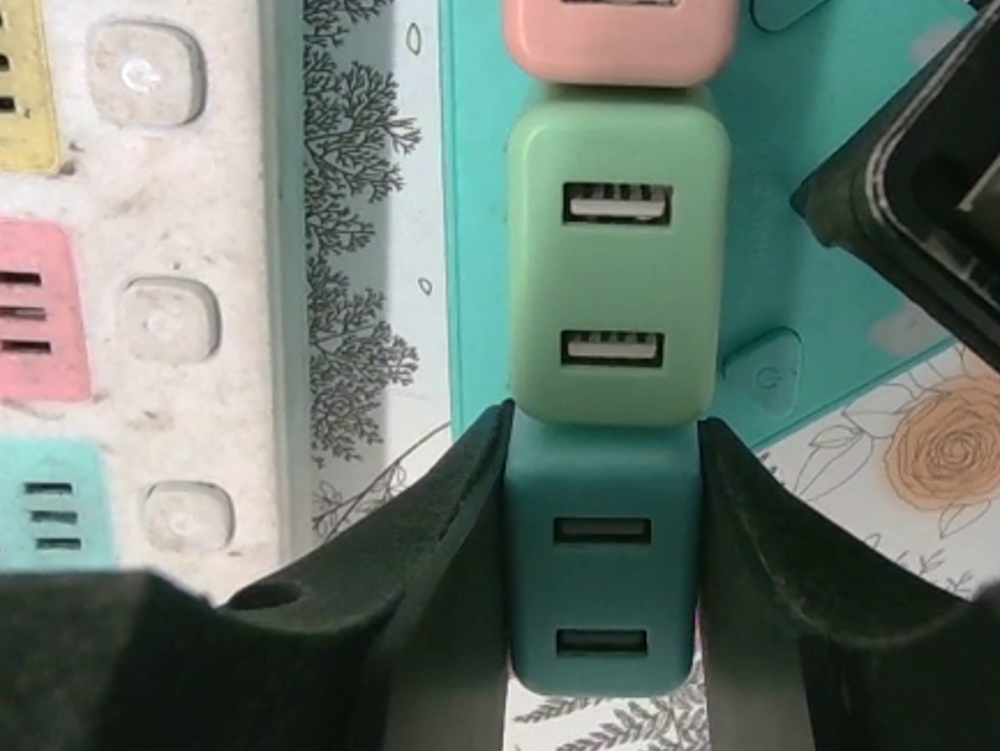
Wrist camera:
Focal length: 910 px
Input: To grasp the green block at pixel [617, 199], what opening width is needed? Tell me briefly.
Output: Looks like 2.5 centimetres.
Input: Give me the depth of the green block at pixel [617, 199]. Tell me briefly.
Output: That's 10.4 centimetres.
